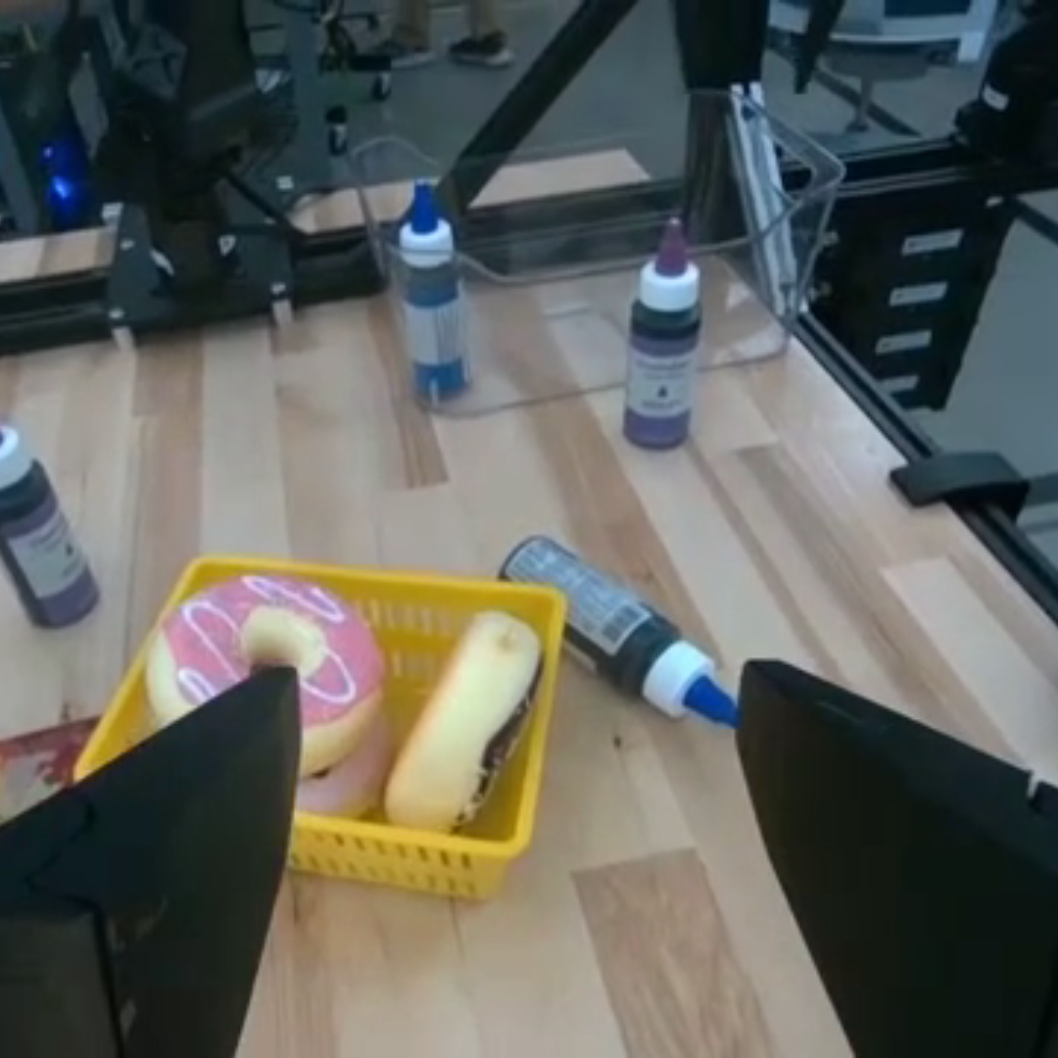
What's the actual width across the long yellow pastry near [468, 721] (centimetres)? 3.1 cm
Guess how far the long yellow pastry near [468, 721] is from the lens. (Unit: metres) 0.300 m
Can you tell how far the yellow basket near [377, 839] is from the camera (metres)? 0.296 m
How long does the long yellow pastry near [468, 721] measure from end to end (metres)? 0.076 m
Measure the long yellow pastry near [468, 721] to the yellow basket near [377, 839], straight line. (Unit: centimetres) 4.6 cm
